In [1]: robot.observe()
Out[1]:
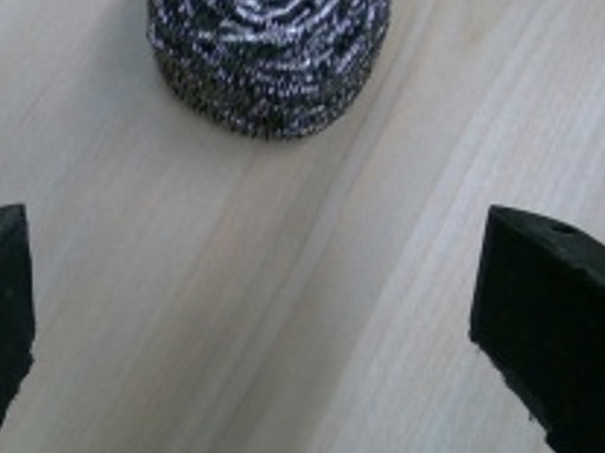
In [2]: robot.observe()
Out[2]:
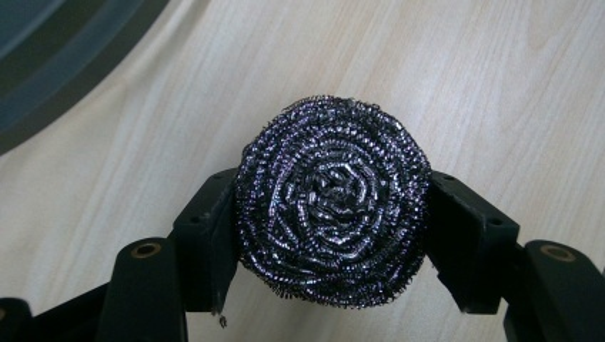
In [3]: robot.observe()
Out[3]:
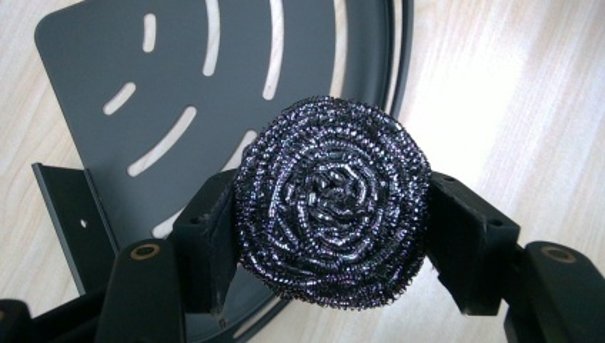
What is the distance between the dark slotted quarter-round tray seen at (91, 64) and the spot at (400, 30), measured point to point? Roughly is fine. About 0.19 m.
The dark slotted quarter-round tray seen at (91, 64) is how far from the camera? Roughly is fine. About 0.19 m.
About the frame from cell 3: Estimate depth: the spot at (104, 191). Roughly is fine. About 0.19 m.
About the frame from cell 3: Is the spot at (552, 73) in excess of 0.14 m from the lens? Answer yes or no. Yes.
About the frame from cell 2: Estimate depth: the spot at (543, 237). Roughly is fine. About 0.14 m.
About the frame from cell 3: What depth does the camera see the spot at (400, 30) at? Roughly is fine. About 0.20 m.
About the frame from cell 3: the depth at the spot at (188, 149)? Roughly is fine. About 0.19 m.
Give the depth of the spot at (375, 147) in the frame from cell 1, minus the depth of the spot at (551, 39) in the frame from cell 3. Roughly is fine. -0.03 m.
